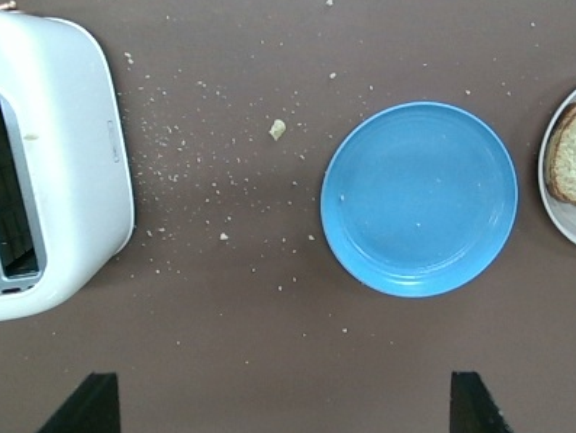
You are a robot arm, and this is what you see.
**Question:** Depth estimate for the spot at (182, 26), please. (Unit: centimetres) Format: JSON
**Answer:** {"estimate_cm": 52.7}

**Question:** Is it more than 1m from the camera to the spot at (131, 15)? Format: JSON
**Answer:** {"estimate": false}

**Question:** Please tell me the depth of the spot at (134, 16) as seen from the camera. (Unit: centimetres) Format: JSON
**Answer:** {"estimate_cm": 52.4}

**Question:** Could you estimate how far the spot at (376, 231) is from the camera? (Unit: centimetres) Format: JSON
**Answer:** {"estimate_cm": 57.5}

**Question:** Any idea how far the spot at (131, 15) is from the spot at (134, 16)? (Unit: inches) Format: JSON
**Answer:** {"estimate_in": 0.1}

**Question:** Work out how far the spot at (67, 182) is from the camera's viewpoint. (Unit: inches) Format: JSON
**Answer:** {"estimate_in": 16.1}

